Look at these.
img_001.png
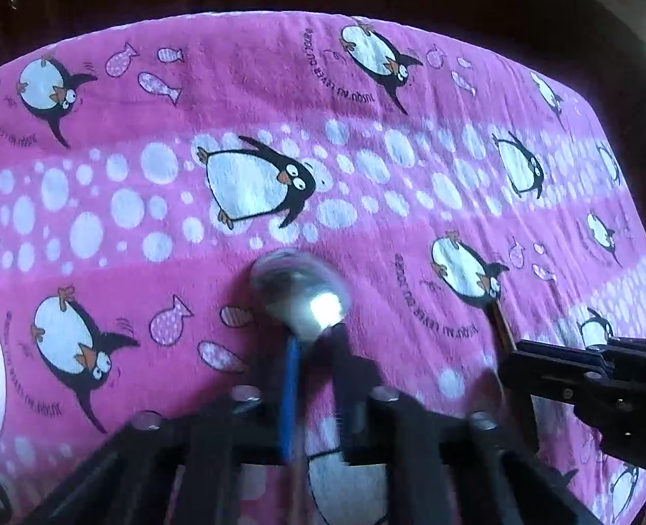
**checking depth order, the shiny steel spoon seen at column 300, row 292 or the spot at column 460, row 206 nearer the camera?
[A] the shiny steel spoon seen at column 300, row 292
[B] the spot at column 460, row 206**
A

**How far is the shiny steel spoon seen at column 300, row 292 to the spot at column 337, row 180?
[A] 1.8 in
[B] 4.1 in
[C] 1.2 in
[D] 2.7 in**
D

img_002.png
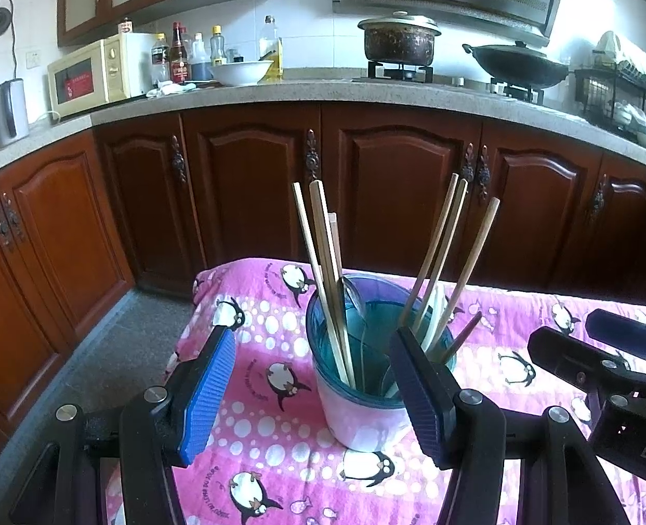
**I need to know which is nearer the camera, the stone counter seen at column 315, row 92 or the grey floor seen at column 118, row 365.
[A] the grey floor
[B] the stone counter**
B

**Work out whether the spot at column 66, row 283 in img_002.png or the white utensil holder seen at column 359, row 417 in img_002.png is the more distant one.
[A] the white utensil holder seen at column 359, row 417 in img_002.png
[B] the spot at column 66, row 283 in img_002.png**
B

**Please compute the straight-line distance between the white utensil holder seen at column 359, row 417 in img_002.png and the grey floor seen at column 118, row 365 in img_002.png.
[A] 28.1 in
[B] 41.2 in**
B

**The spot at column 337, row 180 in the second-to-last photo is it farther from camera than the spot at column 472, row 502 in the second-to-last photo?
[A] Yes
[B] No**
A

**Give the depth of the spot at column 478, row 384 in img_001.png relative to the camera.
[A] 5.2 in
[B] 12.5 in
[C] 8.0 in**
A

